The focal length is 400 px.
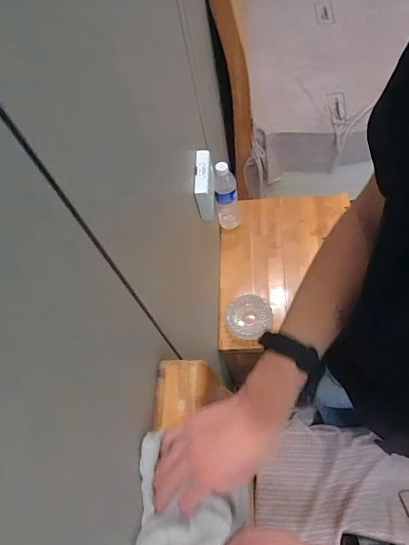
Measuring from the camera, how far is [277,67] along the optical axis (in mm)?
1685

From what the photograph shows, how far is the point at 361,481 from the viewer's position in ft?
2.904

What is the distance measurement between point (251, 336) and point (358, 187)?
0.969 metres

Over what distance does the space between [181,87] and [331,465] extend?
4.986ft

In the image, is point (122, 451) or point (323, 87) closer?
point (122, 451)

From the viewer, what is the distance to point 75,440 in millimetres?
553

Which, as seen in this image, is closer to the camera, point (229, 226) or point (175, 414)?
point (175, 414)

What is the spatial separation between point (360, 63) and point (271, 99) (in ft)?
1.427

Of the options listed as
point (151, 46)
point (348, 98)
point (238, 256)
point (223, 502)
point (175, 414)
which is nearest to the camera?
point (223, 502)

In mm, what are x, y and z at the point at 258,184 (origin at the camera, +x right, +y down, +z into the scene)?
(252, -369, 1774)

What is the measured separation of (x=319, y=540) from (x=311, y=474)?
0.145 metres

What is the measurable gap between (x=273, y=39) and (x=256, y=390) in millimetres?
1706

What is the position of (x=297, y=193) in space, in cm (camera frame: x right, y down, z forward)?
(42.5, -33.7, 176.2)

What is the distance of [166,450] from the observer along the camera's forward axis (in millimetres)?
414

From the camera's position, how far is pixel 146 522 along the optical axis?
0.399 m

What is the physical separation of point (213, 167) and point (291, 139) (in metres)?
0.664

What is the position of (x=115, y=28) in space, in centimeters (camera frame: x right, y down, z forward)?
(-22.5, -64.2, 118.9)

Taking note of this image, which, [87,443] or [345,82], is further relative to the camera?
[345,82]

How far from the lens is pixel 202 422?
405 millimetres

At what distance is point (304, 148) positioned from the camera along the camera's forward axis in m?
1.635

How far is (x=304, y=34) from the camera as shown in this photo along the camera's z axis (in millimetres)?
1716

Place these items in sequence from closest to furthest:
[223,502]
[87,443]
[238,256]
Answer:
[223,502] < [87,443] < [238,256]

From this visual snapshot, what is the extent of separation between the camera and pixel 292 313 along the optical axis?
0.452m
